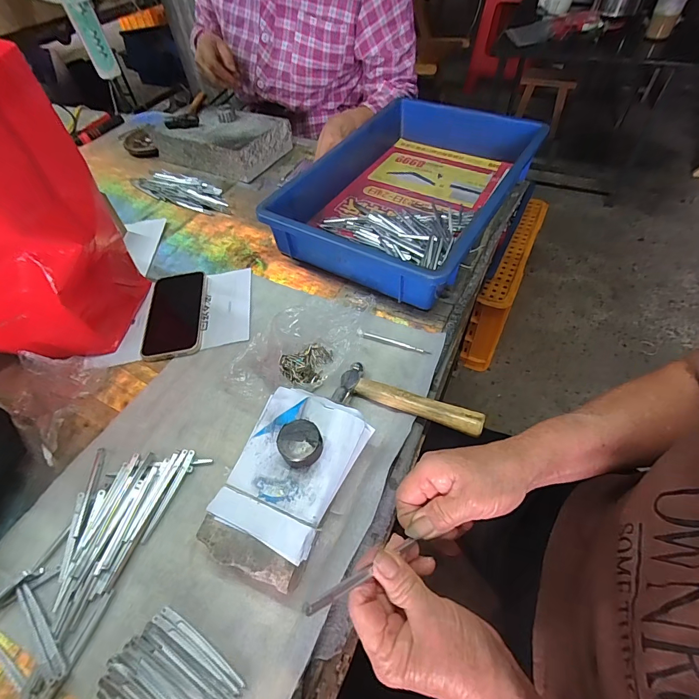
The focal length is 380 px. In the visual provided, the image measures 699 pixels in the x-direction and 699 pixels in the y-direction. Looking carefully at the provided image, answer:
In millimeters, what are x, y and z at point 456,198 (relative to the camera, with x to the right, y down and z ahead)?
(177, -251, 634)

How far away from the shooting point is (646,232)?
49.40 inches

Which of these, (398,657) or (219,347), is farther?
(219,347)

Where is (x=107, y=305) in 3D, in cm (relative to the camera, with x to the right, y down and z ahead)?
(-30.1, -5.5, 47.5)

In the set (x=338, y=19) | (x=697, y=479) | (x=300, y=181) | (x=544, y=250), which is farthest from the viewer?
(x=544, y=250)

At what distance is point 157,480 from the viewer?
0.376 meters

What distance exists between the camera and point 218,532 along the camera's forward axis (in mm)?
315

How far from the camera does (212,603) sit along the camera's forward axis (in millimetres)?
319

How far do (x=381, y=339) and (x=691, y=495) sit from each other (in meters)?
0.310

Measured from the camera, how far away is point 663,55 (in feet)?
3.402

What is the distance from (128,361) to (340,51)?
0.657 metres

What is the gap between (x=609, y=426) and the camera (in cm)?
29.4

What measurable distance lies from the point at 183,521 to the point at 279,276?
0.331 meters

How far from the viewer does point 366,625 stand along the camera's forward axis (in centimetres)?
24.1

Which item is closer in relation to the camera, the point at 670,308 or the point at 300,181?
the point at 300,181

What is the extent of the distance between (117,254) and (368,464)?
1.390ft

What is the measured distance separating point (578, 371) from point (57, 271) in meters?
1.107

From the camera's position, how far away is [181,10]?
1.220m

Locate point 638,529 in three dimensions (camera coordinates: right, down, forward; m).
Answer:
(0.181, 0.113, 0.239)

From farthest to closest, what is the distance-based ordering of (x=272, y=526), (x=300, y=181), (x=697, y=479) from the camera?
(x=300, y=181) → (x=272, y=526) → (x=697, y=479)

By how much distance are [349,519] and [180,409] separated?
0.225m

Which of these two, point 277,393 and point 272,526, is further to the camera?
point 277,393

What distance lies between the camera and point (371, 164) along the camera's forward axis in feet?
2.331
